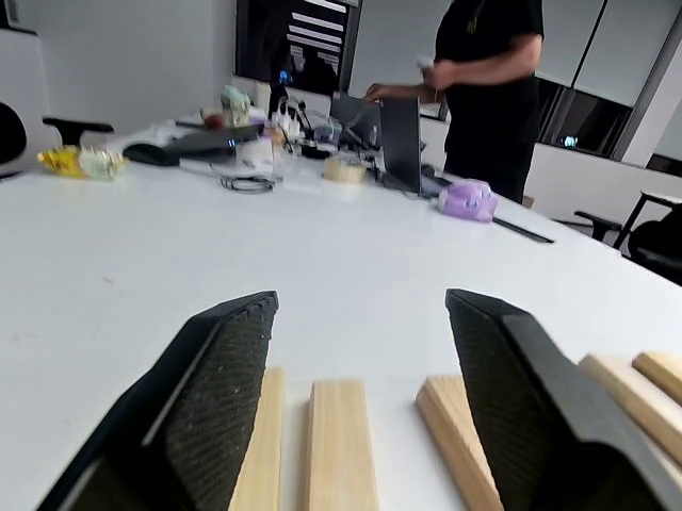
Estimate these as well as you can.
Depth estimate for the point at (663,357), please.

Somewhere near 313mm.

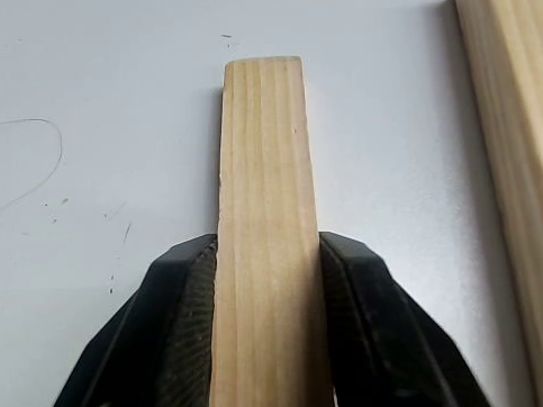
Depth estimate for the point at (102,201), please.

Somewhere near 103mm.

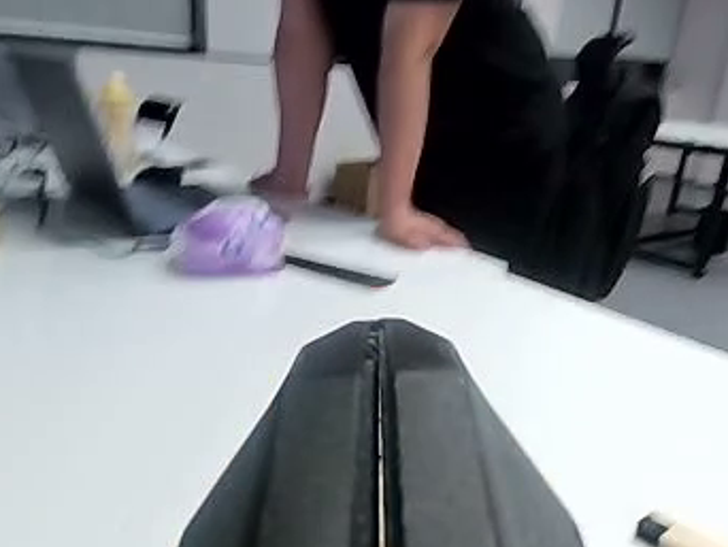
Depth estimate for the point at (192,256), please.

Somewhere near 736mm.

